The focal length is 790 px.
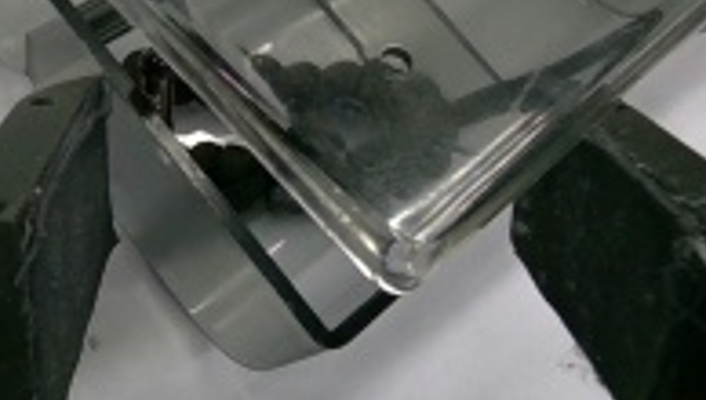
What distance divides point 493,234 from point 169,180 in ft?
0.28

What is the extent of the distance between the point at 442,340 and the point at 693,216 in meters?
0.08

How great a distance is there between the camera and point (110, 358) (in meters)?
0.12

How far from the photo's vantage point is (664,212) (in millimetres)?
73

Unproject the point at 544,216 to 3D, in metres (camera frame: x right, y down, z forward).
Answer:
(0.021, 0.002, 0.095)

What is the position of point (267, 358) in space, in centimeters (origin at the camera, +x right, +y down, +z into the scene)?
(-1.2, 2.1, 10.9)

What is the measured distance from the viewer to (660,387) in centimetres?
7.4

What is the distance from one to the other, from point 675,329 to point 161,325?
0.271 ft

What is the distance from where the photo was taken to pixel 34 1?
0.288ft

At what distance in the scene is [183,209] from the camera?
0.10 metres

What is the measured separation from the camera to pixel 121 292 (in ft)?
0.42

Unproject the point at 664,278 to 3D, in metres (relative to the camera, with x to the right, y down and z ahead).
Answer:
(0.026, 0.006, 0.072)

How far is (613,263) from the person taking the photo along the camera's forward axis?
0.08m

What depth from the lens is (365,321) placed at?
0.304 feet

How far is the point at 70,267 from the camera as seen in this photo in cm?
8.4
